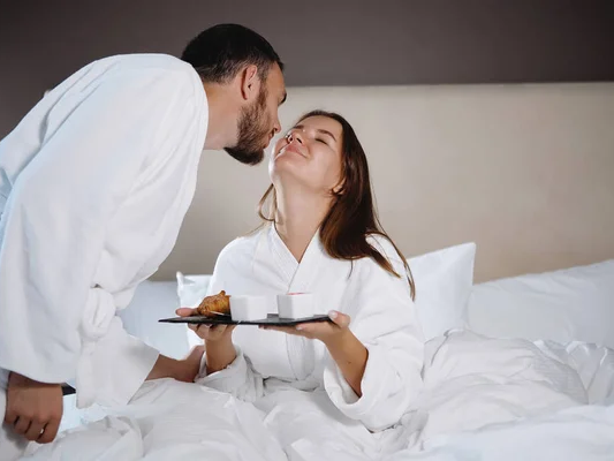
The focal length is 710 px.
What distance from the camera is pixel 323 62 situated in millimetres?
2971

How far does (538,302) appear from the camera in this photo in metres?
2.40

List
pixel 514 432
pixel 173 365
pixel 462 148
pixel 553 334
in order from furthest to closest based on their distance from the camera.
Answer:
pixel 462 148 → pixel 553 334 → pixel 173 365 → pixel 514 432

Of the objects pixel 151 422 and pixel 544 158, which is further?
pixel 544 158

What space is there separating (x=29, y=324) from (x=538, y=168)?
218 cm

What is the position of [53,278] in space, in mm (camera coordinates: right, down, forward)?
(-431, 81, 1201)

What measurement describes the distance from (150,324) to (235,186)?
2.29ft

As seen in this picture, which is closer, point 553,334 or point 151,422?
point 151,422

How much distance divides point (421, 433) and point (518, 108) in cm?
173

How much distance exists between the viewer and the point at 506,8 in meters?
2.97

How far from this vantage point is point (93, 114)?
1.26 metres

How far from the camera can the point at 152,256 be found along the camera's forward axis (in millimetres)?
1400

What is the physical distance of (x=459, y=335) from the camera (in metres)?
1.96

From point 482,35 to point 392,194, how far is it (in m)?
0.79

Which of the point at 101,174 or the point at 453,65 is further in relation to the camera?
the point at 453,65

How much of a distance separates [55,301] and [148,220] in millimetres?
244

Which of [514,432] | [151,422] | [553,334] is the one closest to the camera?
[514,432]

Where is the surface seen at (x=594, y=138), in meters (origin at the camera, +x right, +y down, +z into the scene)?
(1.14, -0.36, 2.82)

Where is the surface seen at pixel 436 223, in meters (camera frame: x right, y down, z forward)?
(0.52, -0.03, 2.84)

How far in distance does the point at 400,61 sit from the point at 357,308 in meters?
1.59

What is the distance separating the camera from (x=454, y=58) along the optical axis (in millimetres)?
2972

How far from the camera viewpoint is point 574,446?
114cm

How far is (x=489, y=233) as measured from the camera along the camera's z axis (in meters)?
2.83
